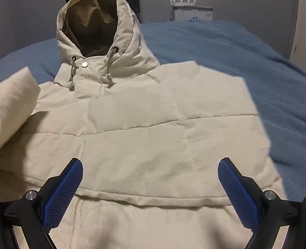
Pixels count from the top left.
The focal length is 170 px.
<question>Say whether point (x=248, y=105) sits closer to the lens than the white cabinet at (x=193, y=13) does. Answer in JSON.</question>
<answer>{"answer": true}</answer>
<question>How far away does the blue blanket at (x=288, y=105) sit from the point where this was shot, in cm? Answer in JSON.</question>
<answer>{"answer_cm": 26.1}</answer>
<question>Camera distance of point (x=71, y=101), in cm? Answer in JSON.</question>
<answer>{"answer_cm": 31.5}</answer>
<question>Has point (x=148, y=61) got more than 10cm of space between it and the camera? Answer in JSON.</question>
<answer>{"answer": true}</answer>
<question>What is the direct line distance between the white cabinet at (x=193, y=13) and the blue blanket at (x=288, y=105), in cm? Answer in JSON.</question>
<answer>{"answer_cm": 145.4}</answer>
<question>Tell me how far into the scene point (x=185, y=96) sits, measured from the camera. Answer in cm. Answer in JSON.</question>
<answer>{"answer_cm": 25.1}</answer>
